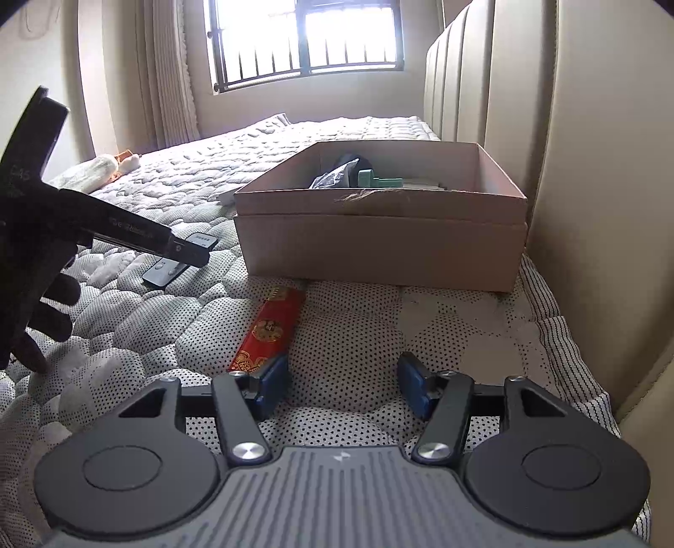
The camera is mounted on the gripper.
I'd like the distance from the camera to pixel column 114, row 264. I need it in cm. 29.2 centimeters
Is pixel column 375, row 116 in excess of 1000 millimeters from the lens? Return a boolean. true
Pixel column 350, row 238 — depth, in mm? 210 millimeters
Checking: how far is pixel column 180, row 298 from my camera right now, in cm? 23.2 centimeters
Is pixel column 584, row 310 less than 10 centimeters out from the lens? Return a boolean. false
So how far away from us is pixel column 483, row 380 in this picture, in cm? 14.8 centimeters
